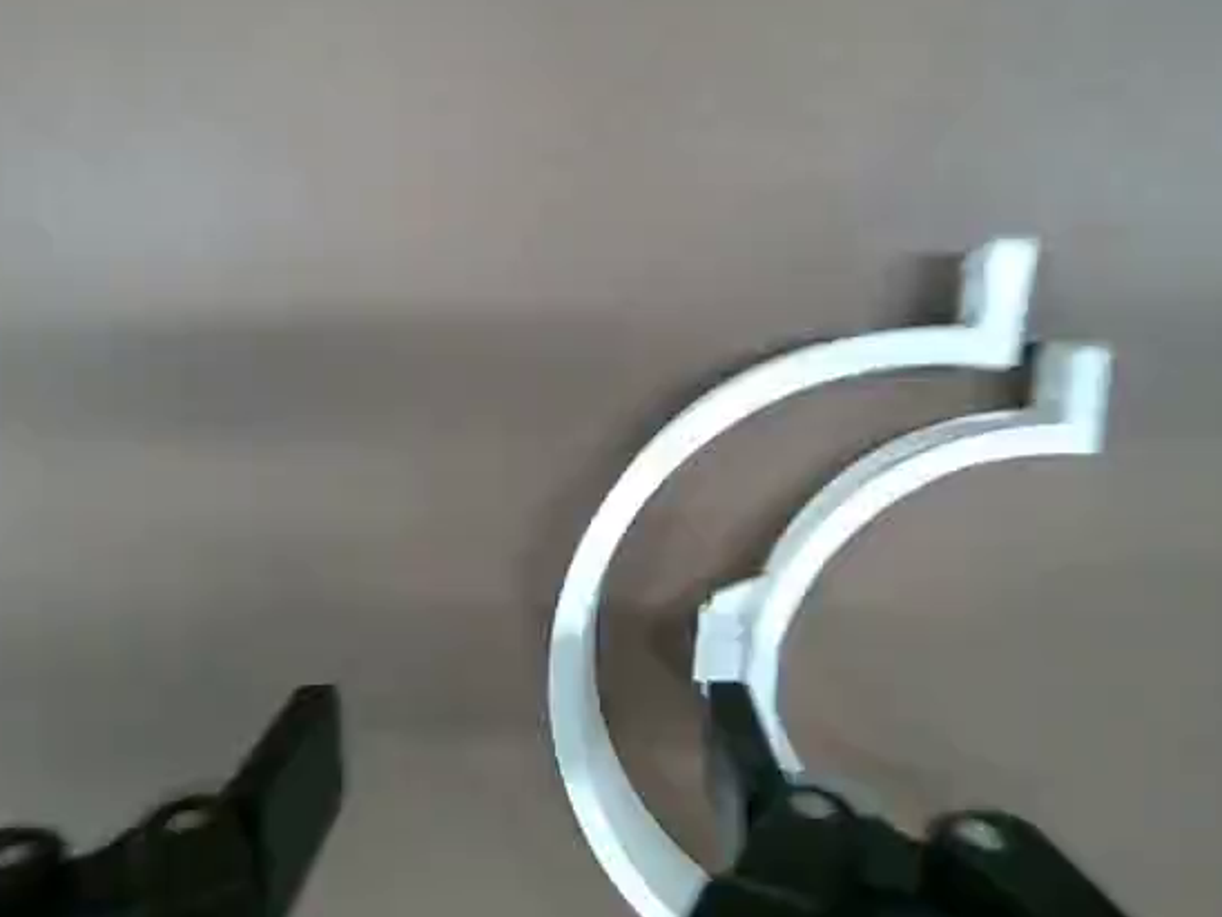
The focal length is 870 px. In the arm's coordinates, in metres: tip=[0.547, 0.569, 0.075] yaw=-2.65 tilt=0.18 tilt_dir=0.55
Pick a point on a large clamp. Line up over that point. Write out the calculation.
Large clamp: pixel (578, 623)
Going straight down, the gripper lands at: (568, 625)
Gap right in the picture ≈ 0.002 m
Gap up in the picture ≈ 0.000 m
Picture right, in the arm's axes = (cos(yaw), sin(yaw)) = (cos(-2.65), sin(-2.65)) = (-0.882, -0.472)
Picture up, in the arm's axes = (-sin(yaw), cos(yaw)) = (0.472, -0.882)
Move = gap right × picture right + gap up × picture up = 0.002 × (-0.882, -0.472) + 0.000 × (0.472, -0.882) = (-0.002, -0.001) m
Goal = tip + move = (0.547, 0.569) + (-0.002, -0.001) = (0.545, 0.568) m
Distance to move = √((-0.002)² + (-0.001)²) = 0.002 m
Lined up before moving (within 0.02 m)? 0.002 < 0.02, so yes
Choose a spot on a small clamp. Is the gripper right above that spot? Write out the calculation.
Small clamp: pixel (884, 480)
Going straight down, the gripper lands at: (568, 625)
Gap right in the picture ≈ 0.066 m
Gap up in the picture ≈ 0.035 m
Picture right, in the arm's axes = (cos(yaw), sin(yaw)) = (cos(-2.65), sin(-2.65)) = (-0.882, -0.472)
Picture up, in the arm's axes = (-sin(yaw), cos(yaw)) = (0.472, -0.882)
Move = gap right × picture right + gap up × picture up = 0.066 × (-0.882, -0.472) + 0.035 × (0.472, -0.882) = (-0.042, -0.062) m
Goal = tip + move = (0.547, 0.569) + (-0.042, -0.062) = (0.505, 0.507) m
Distance to move = √((-0.042)² + (-0.062)²) = 0.075 m
Lined up (within 0.02 m)? 0.075 ≥ 0.02, so no
